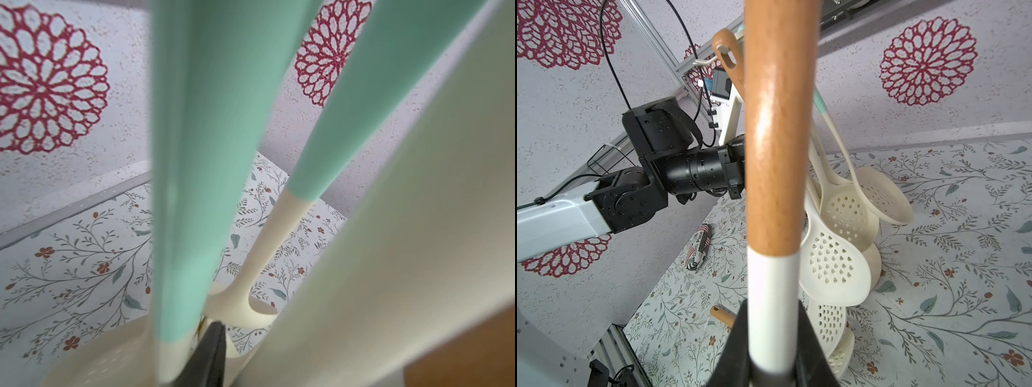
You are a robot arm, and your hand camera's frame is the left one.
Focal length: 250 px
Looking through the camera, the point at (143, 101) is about 16.0 in away.
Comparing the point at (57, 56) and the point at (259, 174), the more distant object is the point at (259, 174).
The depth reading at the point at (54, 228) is 14.3 in.
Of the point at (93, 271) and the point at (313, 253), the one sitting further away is the point at (313, 253).
